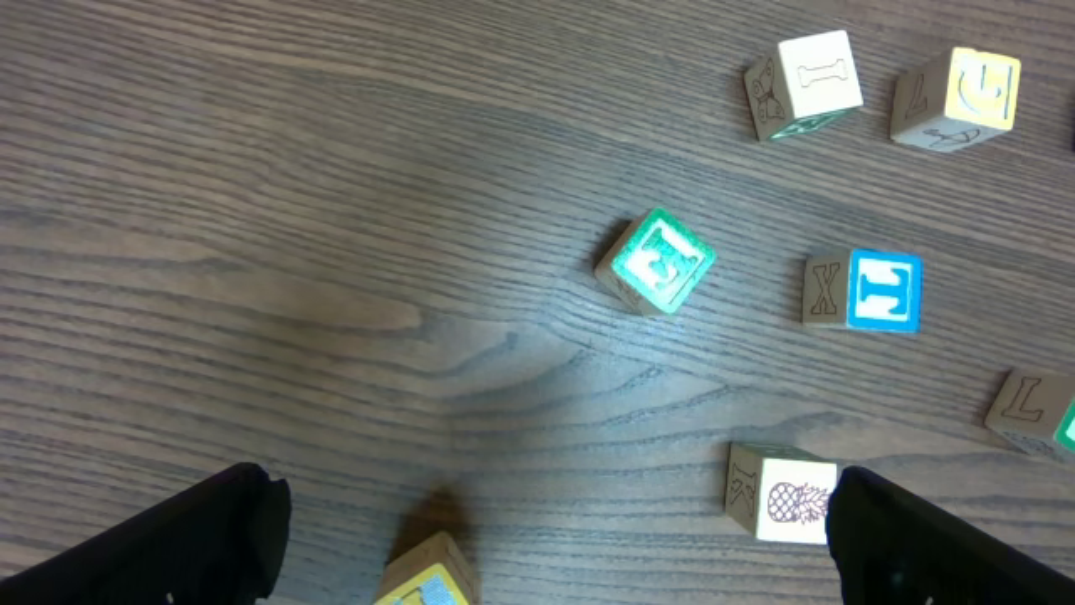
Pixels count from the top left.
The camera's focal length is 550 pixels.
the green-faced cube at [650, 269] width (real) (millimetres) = 33
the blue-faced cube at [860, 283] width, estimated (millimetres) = 30
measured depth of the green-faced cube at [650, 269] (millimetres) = 202
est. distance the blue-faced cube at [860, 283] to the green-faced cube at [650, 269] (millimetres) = 83
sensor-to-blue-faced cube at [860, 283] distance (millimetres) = 209
